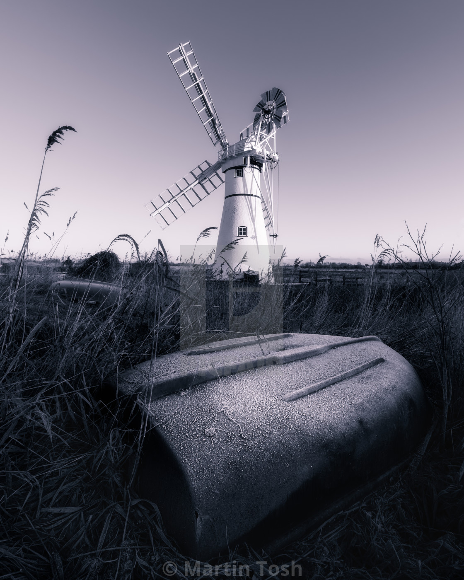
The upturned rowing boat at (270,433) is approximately 1.27 m in width.
